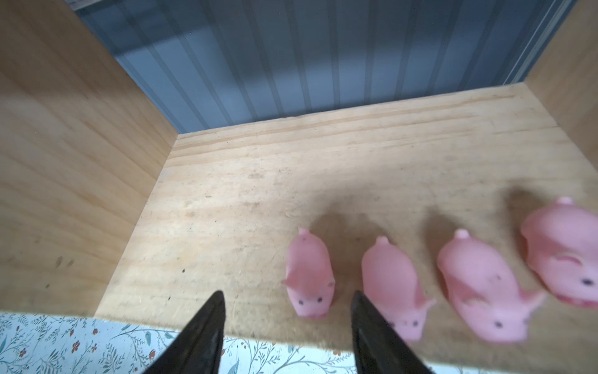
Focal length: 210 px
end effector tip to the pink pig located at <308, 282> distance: 3.2cm.
